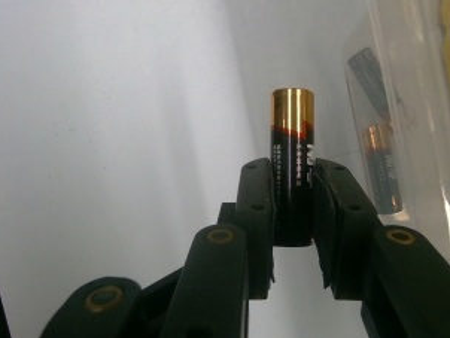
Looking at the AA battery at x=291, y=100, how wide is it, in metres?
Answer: 0.011 m
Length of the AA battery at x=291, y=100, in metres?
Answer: 0.044 m
